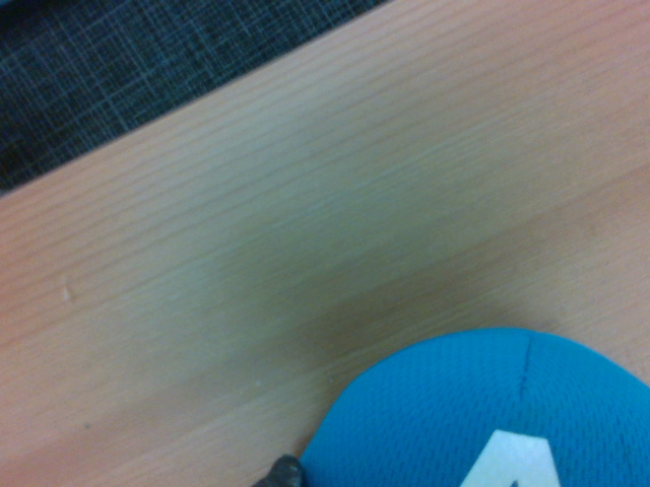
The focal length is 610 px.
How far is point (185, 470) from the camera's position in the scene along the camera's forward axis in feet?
0.465

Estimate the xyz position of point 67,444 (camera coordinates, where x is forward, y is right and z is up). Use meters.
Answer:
(0.142, -0.059, -0.046)

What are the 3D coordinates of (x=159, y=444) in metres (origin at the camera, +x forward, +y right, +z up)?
(0.141, -0.038, -0.046)

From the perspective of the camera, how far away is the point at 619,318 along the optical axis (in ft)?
0.449

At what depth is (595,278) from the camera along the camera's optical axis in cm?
13.6

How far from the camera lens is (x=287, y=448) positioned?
141 millimetres

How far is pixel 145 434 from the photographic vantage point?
141mm

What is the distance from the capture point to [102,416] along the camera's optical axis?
14.1cm

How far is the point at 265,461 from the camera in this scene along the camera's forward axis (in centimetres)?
14.1

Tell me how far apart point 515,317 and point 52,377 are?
105 mm

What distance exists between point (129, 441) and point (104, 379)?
15 millimetres

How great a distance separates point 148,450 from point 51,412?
0.024 meters

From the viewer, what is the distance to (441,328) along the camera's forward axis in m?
0.138

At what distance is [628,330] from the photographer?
0.137 m

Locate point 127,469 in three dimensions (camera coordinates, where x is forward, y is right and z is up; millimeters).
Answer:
(142, -45, -51)
